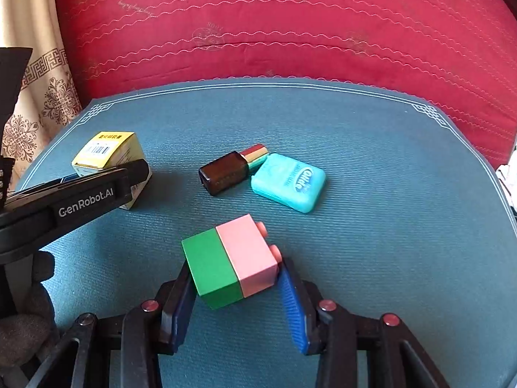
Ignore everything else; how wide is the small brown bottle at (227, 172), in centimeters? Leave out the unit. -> 2.5
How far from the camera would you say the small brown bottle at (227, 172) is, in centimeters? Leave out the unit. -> 16.9
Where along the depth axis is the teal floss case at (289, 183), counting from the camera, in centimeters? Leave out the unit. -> 15.6
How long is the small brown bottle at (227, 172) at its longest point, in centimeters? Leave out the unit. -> 6.0
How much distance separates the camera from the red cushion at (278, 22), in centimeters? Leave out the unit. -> 32.4
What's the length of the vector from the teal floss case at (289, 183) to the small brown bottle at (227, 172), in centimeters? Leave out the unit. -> 4.7
